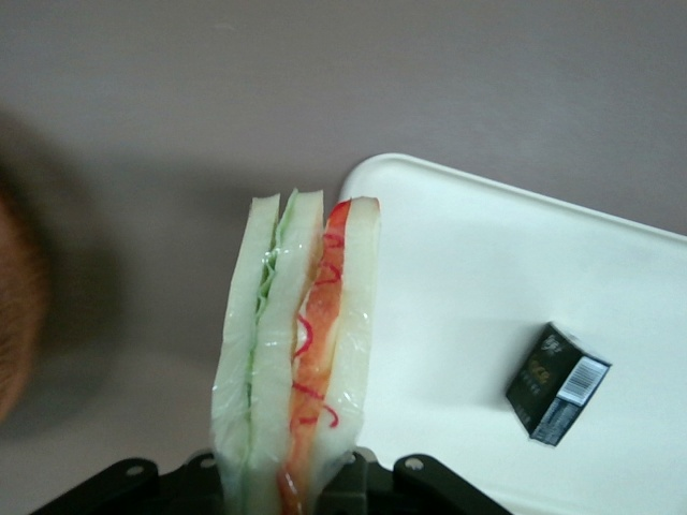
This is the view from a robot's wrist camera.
**Question:** From this vantage point, how far off is the point at (380,290)?
[A] 58.5 cm
[B] 32.0 cm
[C] 107.1 cm
[D] 196.1 cm
**Answer:** [B] 32.0 cm

**Question:** quick q: the point at (72,311) farther from cam than the point at (1,312)?
[A] Yes
[B] No
**Answer:** [A] Yes

**Question:** How far off is the point at (380,290) from the point at (1,312)?
[A] 25.6 cm
[B] 14.0 cm
**Answer:** [A] 25.6 cm

